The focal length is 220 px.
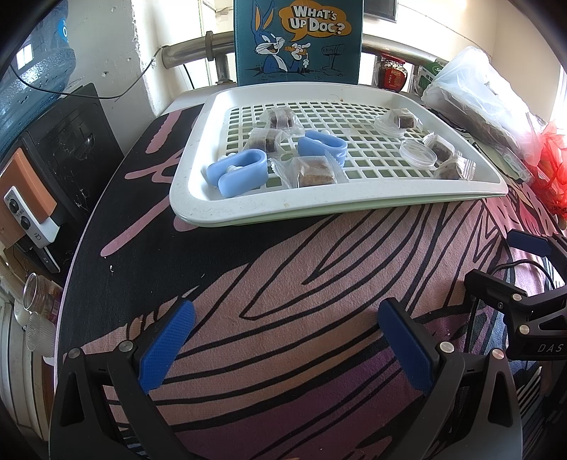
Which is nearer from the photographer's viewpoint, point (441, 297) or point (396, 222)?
point (441, 297)

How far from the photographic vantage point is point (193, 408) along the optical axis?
0.076 metres

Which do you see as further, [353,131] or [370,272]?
[353,131]

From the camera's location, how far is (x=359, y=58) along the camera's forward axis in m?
0.312

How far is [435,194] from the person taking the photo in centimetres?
11.2

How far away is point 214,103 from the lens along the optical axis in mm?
207

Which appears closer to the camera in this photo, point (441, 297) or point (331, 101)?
point (441, 297)

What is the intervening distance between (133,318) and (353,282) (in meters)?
0.134

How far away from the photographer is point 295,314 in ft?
0.357

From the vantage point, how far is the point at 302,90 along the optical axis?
0.255m

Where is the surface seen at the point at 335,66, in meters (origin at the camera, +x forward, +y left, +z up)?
(0.332, -0.101, 0.346)

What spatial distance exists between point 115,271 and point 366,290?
168 mm

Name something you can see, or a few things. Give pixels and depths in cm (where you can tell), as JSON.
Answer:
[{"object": "pink-and-black patterned cloth", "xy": [301, 269], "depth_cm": 12.5}, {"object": "white slotted tray", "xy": [319, 209], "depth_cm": 10.9}, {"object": "teal cartoon box", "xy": [298, 39]}]

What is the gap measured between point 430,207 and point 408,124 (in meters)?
0.107

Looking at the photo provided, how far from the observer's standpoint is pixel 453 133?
0.191 meters

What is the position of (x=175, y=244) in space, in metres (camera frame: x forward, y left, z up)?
(0.134, 0.074, -0.005)

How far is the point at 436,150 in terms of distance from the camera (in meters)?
0.176

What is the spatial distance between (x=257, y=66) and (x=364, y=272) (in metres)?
0.415
